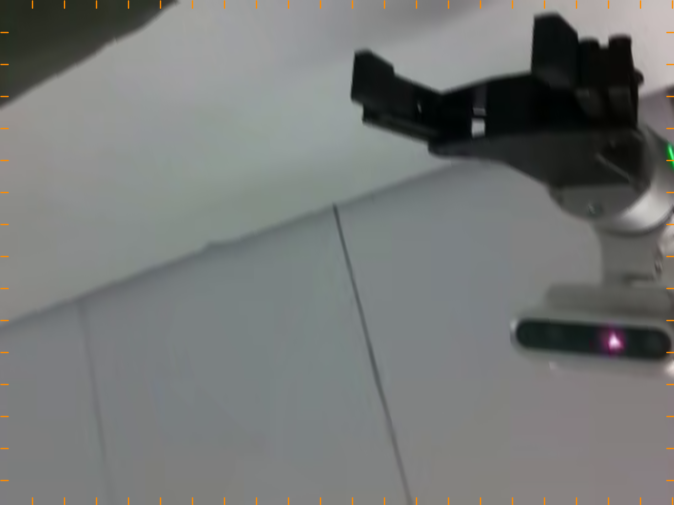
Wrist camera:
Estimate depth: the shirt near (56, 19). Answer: 35.9 cm
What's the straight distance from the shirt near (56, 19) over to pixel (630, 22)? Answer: 45.7 cm
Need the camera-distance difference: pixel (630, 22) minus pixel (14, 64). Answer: 23.5 cm
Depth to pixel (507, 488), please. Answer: 77.5 cm
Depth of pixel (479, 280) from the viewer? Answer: 83.6 cm
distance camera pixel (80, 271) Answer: 89.6 cm
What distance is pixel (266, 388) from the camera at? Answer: 90.5 cm
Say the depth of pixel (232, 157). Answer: 67.5 cm
